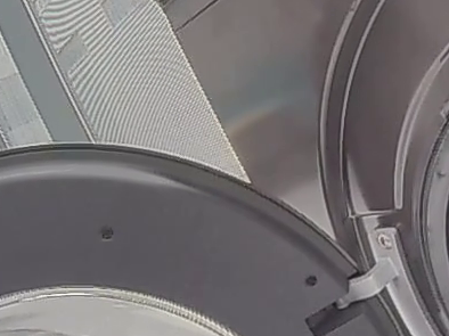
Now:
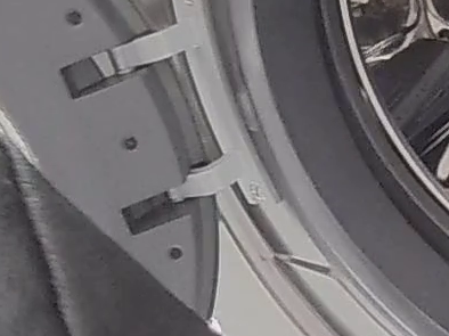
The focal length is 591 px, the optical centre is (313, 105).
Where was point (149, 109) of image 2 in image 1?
[370, 333]
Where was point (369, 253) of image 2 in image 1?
out of view
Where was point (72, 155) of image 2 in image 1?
out of view
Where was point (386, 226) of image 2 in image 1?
out of view
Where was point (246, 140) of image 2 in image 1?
out of view
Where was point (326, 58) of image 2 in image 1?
out of view
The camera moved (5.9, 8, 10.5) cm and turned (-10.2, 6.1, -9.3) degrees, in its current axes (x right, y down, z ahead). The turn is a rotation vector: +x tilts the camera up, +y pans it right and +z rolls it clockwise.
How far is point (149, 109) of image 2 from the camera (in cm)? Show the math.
In image 1: (370, 333)
Lens distortion: too large to triangulate
Estimated depth ≈ 28.4 cm
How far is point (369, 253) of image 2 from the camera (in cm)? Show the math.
In image 1: out of view, so can't triangulate
Estimated depth ≈ 29.0 cm
